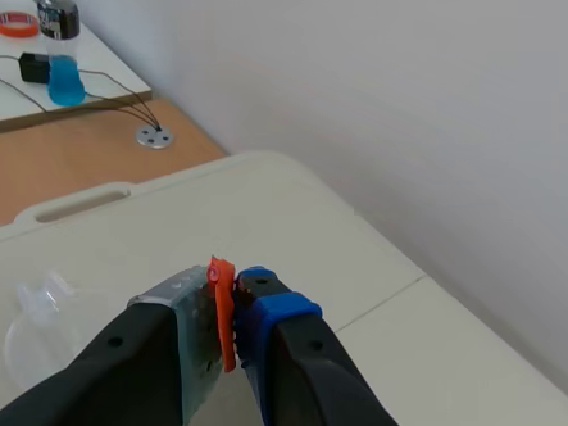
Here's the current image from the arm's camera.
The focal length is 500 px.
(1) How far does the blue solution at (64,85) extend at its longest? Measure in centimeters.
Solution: Roughly 9.1 cm.
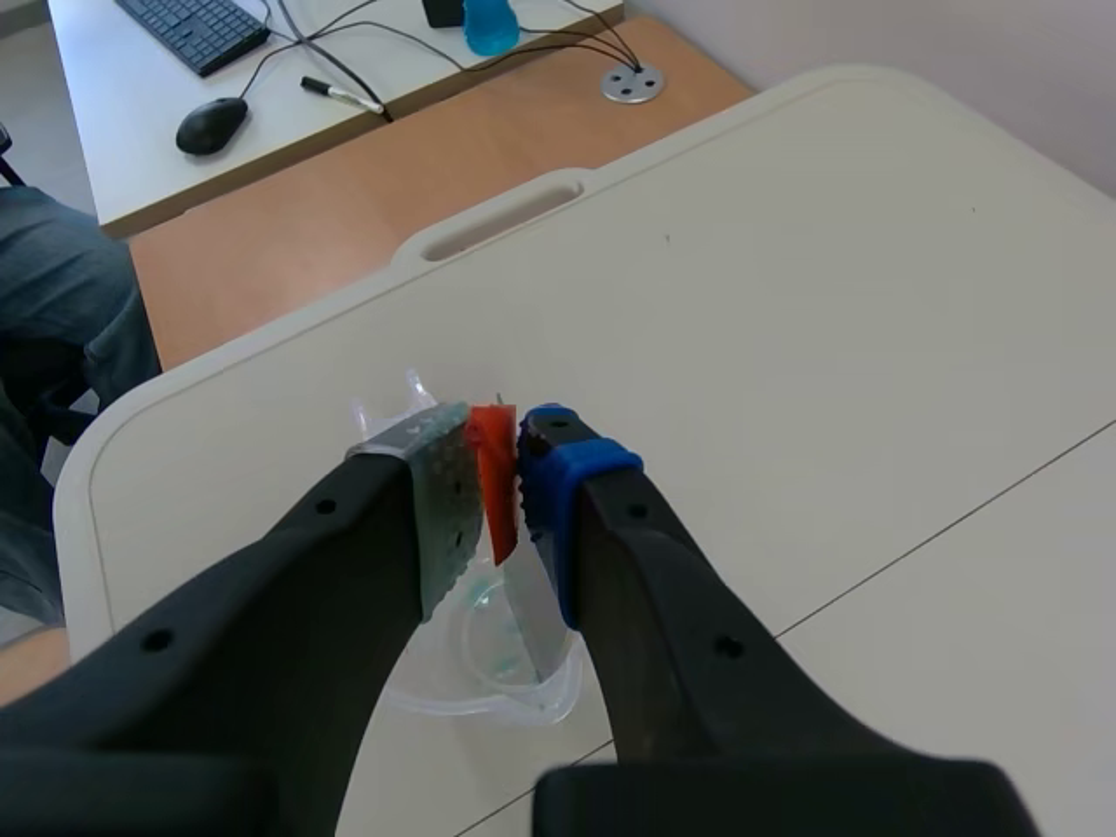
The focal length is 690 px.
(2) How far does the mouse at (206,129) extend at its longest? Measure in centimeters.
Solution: Roughly 9.4 cm.
